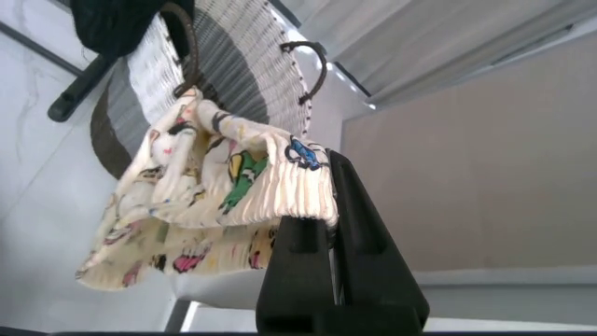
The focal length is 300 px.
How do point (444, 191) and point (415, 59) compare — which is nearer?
point (444, 191)

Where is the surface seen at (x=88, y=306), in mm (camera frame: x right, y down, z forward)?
(-466, 309, 667)

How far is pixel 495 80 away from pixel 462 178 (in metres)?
0.428

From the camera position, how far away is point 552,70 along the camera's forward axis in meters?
1.012

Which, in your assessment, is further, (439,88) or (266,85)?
(439,88)

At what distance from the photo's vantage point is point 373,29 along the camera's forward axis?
1416mm

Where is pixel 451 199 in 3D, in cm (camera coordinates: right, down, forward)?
(52.7, 10.3, 101.4)

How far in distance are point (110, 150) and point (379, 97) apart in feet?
4.760

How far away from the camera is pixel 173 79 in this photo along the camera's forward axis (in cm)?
45.2

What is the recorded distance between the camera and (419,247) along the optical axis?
1.003m

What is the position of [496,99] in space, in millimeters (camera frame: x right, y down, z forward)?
(735, -254, 1092)

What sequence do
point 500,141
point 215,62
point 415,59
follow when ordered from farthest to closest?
point 415,59, point 500,141, point 215,62

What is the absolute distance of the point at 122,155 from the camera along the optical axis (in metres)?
0.662

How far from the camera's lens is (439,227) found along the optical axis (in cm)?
99.3

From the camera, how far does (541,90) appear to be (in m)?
1.004

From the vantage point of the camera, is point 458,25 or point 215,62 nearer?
point 215,62

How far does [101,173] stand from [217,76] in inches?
15.47

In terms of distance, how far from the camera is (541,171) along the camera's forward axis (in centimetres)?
88.6

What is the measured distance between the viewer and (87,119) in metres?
0.763

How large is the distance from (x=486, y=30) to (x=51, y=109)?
167.2cm

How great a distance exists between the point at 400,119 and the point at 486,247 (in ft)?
2.116

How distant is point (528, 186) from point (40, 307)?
127.8cm

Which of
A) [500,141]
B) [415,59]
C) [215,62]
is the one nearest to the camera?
[215,62]
